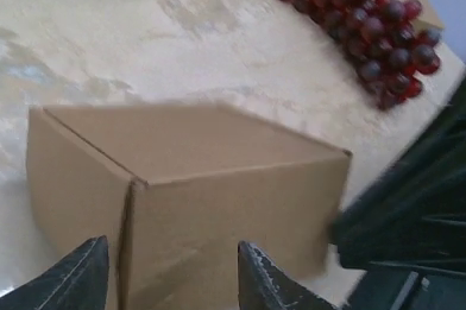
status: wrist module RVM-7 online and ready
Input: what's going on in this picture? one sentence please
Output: a brown cardboard box sits on a pale, mottled surface with dark gripper parts around it and a bunch of dark red grapes near the top right.
Input: Need the left-right offset of the box at (190, 201) wrt the fingertips. (Unit: m) Answer in a sentence.
Output: The lateral shift required before the jaws line up with the box at (190, 201) is 0.006 meters right.
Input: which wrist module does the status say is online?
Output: the module that's online is RVM-7.
Input: Compute the distance along the gripper's forward axis from the finger tips to the box at (190, 201). (Unit: m) Answer in a sentence.
Output: Looking down the gripper's axis, the fingertips are behind the box at (190, 201) by 0.019 meters.
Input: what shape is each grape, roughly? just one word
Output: round
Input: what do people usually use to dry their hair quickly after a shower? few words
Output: a hair dryer
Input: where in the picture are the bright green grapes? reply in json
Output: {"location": "top right", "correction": "the grapes are dark red, not bright green"}
